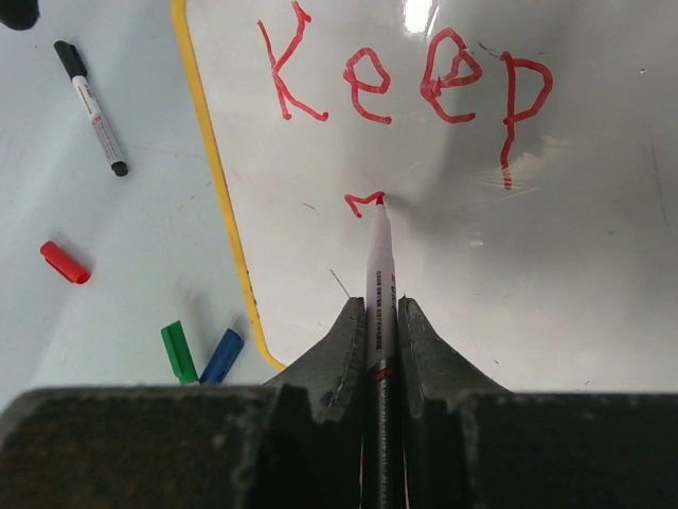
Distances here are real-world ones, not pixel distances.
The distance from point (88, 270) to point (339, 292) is 0.227 metres.
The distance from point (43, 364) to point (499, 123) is 0.353 metres.
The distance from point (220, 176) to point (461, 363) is 0.155 metres.
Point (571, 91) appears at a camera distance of 0.144 metres.
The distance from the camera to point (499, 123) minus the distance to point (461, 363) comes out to 0.068 metres.
